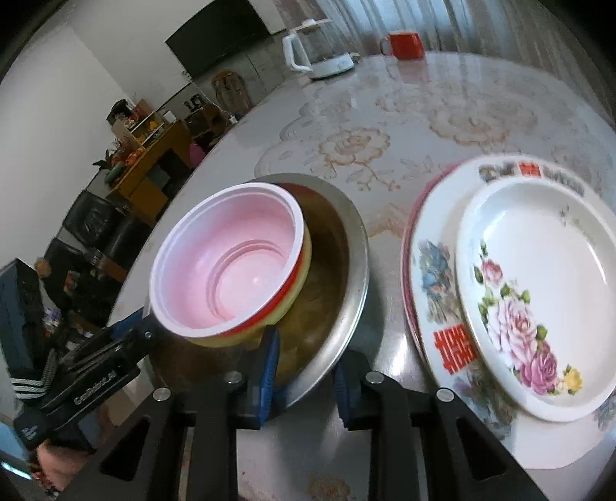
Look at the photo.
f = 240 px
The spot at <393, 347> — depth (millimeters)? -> 128 millimeters
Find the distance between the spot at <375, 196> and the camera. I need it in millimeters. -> 193 millimeters
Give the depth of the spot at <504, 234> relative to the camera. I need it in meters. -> 0.107 meters
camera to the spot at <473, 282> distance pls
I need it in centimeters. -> 9.9 centimeters
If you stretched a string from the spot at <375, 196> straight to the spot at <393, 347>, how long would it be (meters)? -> 0.127 meters
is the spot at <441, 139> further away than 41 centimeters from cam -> nope
